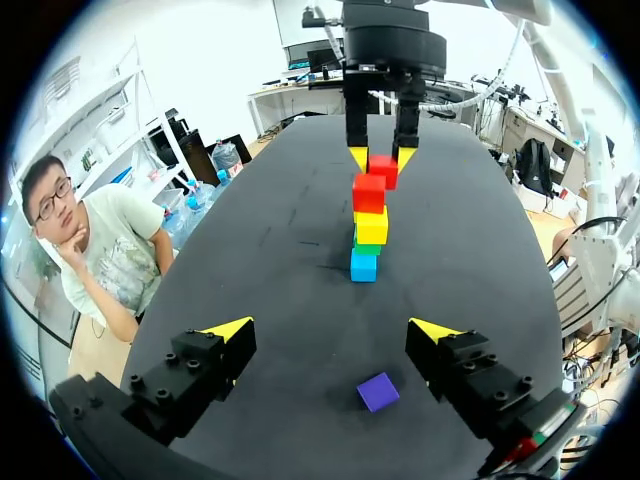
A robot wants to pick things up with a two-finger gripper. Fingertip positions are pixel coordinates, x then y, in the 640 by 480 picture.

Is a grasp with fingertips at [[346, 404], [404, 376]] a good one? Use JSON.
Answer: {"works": true}

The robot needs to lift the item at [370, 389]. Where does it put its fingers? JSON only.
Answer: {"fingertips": [[353, 404], [399, 379]]}

